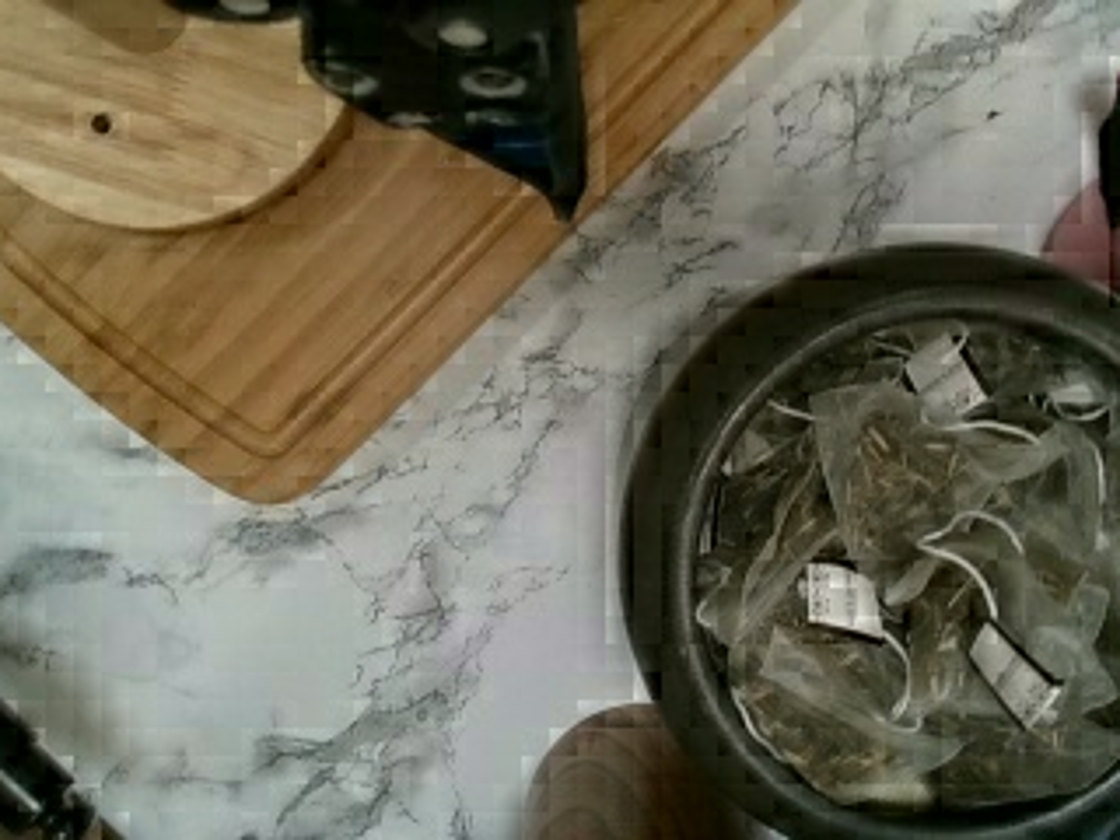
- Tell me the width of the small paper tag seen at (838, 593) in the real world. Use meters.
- 0.018m
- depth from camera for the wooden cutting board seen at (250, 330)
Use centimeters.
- 38.0cm
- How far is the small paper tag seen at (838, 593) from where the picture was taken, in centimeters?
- 25.1cm
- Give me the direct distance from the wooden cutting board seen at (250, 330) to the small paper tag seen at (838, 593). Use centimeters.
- 23.4cm
